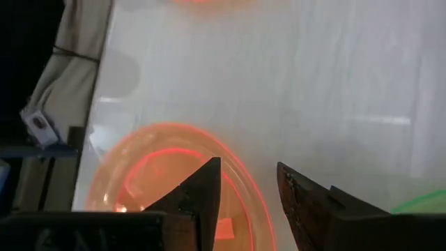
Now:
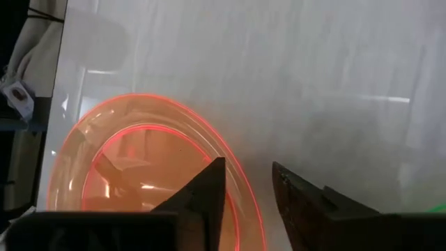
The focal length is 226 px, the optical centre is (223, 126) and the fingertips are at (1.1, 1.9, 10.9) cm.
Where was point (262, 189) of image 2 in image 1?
[271, 197]
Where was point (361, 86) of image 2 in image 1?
[356, 108]
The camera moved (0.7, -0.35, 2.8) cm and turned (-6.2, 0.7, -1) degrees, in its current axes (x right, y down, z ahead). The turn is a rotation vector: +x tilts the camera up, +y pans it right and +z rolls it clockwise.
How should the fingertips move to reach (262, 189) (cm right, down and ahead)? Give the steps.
In image 1: (271, 197)
Lens distortion: small
Without the rotation = (271, 197) rotated by (6.2, -0.7, 1) degrees = (266, 172)
Parallax in y = 172 − 189 = -17 px
Pixels from centre = 172 − 126 = 46 px
Depth = (focal length × move down − pixels from centre × move ahead) ÷ parallax = (226 × (-0.35) − 46 × 2.8) ÷ (-17) = (-79.1 − 128.8) ÷ (-17) = -207.9 ÷ (-17) = 12.2 cm
Right of the camera = (x − centre x) × depth ÷ focal length = (262 − 223) × 12.2 ÷ 226 = 2.1 cm
Down from the camera = (y − centre y) × depth ÷ focal length = (189 − 126) × 12.2 ÷ 226 = 3.4 cm
From the fingertips = (right, down, depth) − fingertips = (2.1, 3.4, 12.2) − (1.1, 1.9, 10.9) = (1.0, 1.5, 1.3) cm
Is that point where the fingertips would close? no
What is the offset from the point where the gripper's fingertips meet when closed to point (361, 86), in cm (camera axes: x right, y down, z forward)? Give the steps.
In image 1: (356, 108)
Lens distortion: small
Without the rotation = (356, 108) rotated by (6.2, -0.7, 1) degrees = (355, 86)
Parallax in x = 355 − 361 = -6 px, too small to triangulate
Depth ≈ 9.9 cm
Right of the camera = (x − centre x) × depth ÷ focal length = (361 − 223) × 9.9 ÷ 226 = 6.0 cm
Down from the camera = (y − centre y) × depth ÷ focal length = (86 − 126) × 9.9 ÷ 226 = -1.8 cm
From the fingertips = (right, down, depth) − fingertips = (6.0, -1.8, 9.9) − (1.1, 1.9, 10.9) = (4.9, -3.7, -1.0) cm
Is that point where the fingertips would close? no
